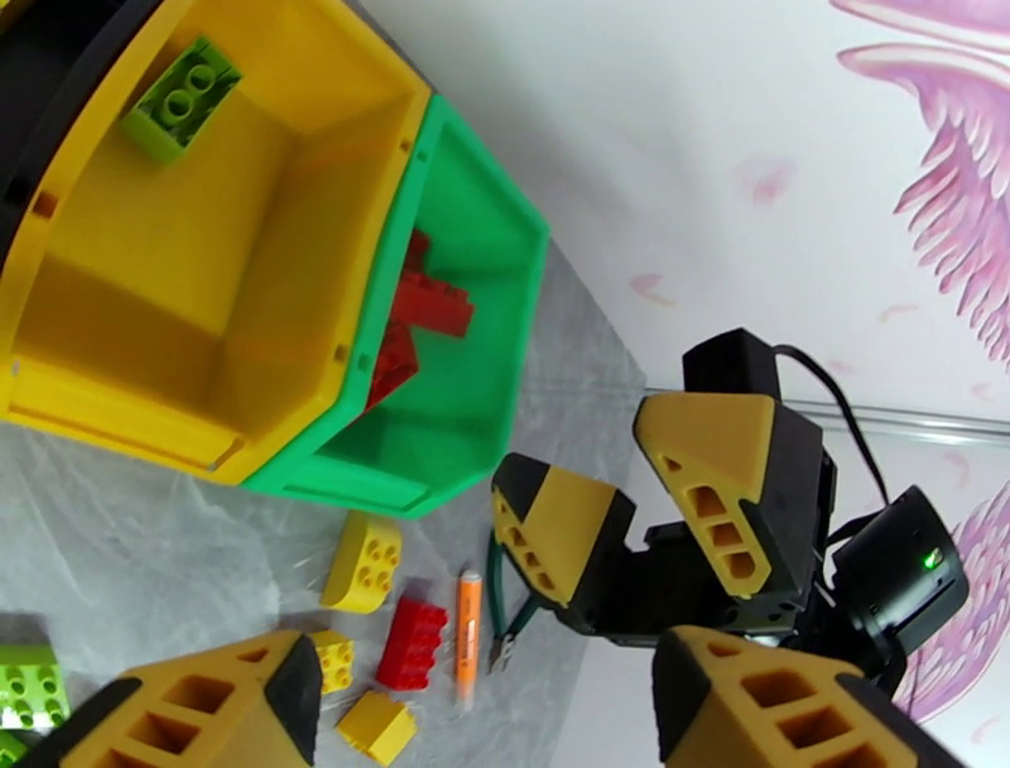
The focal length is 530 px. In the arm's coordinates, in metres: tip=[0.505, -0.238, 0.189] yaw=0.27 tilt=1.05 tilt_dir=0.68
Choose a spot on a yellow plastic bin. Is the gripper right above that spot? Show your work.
Yellow plastic bin: at (181, 300)
Going straight down, the gripper lands at: (136, 482)
Error right in the picture: about 0.026 m
Error up in the picture: about 0.074 m
Picture right, in the arm's axes = (cos(yaw), sin(yaw)) = (cos(0.27), sin(0.27)) = (0.964, 0.267)
Picture up, in the arm's axes = (-sin(yaw), cos(yaw)) = (-0.267, 0.964)
Move = error right * picture right + error up * picture up = 0.026 * (0.964, 0.267) + 0.074 * (-0.267, 0.964) = (0.005, 0.078) m
Target = tip + move = (0.505, -0.238) + (0.005, 0.078) = (0.510, -0.160) m
Length of the move = sqrt(0.005^2 + 0.078^2) = 0.078 m
Lined up (within 0.02 m)? 0.078 >= 0.02, so no
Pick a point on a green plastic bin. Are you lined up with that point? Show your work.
Green plastic bin: at (433, 438)
Going straight down, the gripper lands at: (136, 482)
Error right in the picture: about 0.155 m
Error up in the picture: about -0.001 m
Picture right, in the arm's axes = (cos(yaw), sin(yaw)) = (cos(0.27), sin(0.27)) = (0.964, 0.267)
Picture up, in the arm's axes = (-sin(yaw), cos(yaw)) = (-0.267, 0.964)
Move = error right * picture right + error up * picture up = 0.155 * (0.964, 0.267) + (-0.001) * (-0.267, 0.964) = (0.150, 0.040) m
Target = tip + move = (0.505, -0.238) + (0.150, 0.040) = (0.655, -0.198) m
Length of the move = sqrt(0.150^2 + 0.040^2) = 0.155 m
Lined up (within 0.02 m)? 0.155 >= 0.02, so no
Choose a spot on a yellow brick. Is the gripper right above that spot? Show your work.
Yellow brick: at (359, 582)
Going straight down, the gripper lands at: (136, 482)
Error right in the picture: about 0.109 m
Error up in the picture: about -0.077 m
Picture right, in the arm's axes = (cos(yaw), sin(yaw)) = (cos(0.27), sin(0.27)) = (0.964, 0.267)
Picture up, in the arm's axes = (-sin(yaw), cos(yaw)) = (-0.267, 0.964)
Move = error right * picture right + error up * picture up = 0.109 * (0.964, 0.267) + (-0.077) * (-0.267, 0.964) = (0.126, -0.045) m
Target = tip + move = (0.505, -0.238) + (0.126, -0.045) = (0.631, -0.283) m
Length of the move = sqrt(0.126^2 + (-0.045)^2) = 0.134 m
Lined up (within 0.02 m)? 0.134 >= 0.02, so no
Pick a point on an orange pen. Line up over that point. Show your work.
Orange pen: at (467, 612)
Going straight down, the gripper lands at: (136, 482)
Error right in the picture: about 0.228 m
Error up in the picture: about -0.154 m
Picture right, in the arm's axes = (cos(yaw), sin(yaw)) = (cos(0.27), sin(0.27)) = (0.964, 0.267)
Picture up, in the arm's axes = (-sin(yaw), cos(yaw)) = (-0.267, 0.964)
Move = error right * picture right + error up * picture up = 0.228 * (0.964, 0.267) + (-0.154) * (-0.267, 0.964) = (0.261, -0.088) m
Target = tip + move = (0.505, -0.238) + (0.261, -0.088) = (0.766, -0.326) m
Length of the move = sqrt(0.261^2 + (-0.088)^2) = 0.275 m
Lined up before the move (within 0.02 m)? 0.275 >= 0.02, so no
